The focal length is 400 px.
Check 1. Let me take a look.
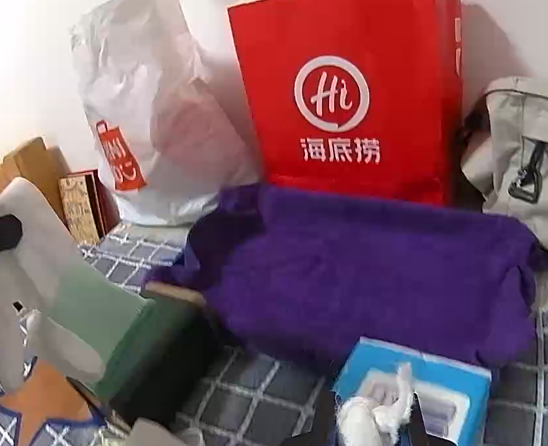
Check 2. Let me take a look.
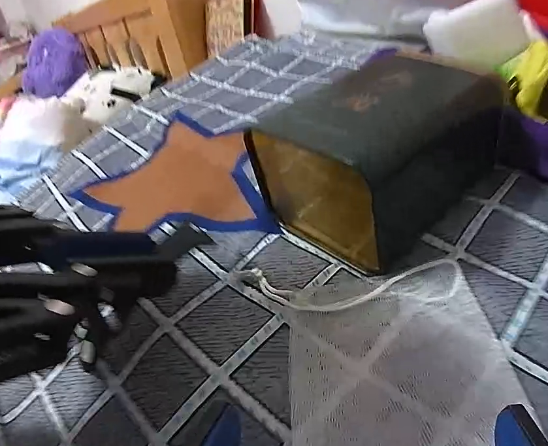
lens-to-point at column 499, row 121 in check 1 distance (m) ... 0.348
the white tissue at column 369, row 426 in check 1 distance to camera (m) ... 0.096
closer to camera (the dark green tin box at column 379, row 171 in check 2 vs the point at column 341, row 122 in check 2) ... dark green tin box at column 379, row 171 in check 2
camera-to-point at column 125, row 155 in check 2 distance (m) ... 0.340
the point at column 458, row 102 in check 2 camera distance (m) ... 0.167
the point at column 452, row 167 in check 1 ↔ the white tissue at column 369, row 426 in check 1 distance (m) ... 0.378
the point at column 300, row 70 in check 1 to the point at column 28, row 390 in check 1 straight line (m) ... 0.455
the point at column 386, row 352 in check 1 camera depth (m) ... 0.233
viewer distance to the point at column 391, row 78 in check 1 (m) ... 0.369
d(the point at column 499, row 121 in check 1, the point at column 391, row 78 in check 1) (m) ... 0.116
